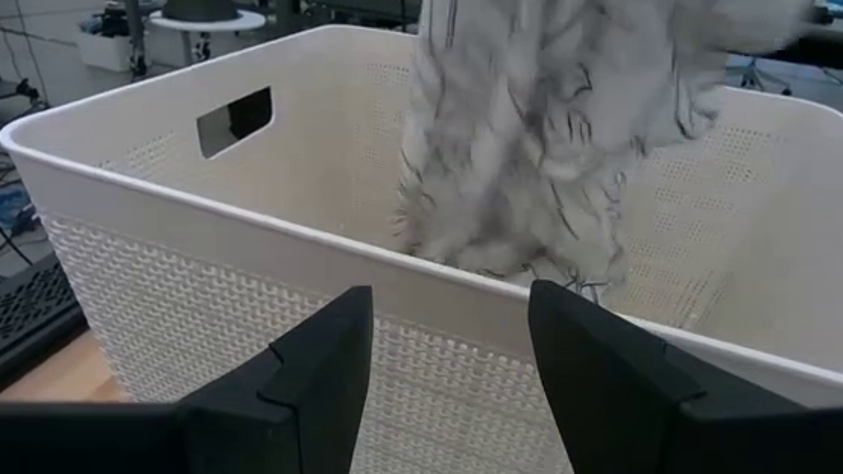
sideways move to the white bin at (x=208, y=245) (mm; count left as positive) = 77
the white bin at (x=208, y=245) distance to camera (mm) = 160
